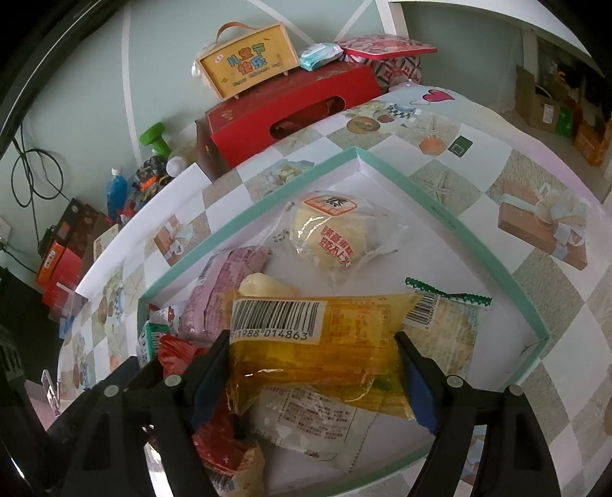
<question>What is the true 3D distance from the spot at pixel (379, 371) to the spot at pixel (183, 353) in centimetres? No need to be exact.</question>
<answer>approximately 11 cm</answer>
<question>Say the depth of the spot at pixel (495, 381). Report lengths in centimetres. No need to be exact.</question>
<answer>approximately 10 cm</answer>
<question>Camera-to-spot at pixel (323, 121) range in centimetres? No need to be exact.</question>
<answer>approximately 30 cm</answer>
<question>At what distance from the camera does the spot at pixel (379, 371) appear in centimetres? No need to be exact.</question>
<answer>approximately 9 cm</answer>
